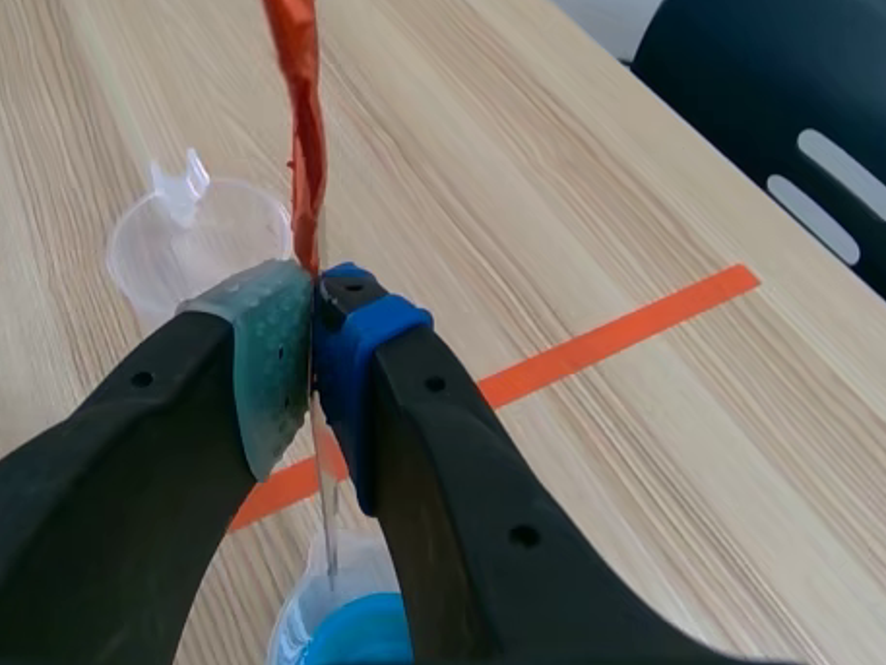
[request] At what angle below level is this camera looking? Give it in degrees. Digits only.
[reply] 57
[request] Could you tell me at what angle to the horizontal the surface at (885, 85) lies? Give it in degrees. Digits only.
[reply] 61
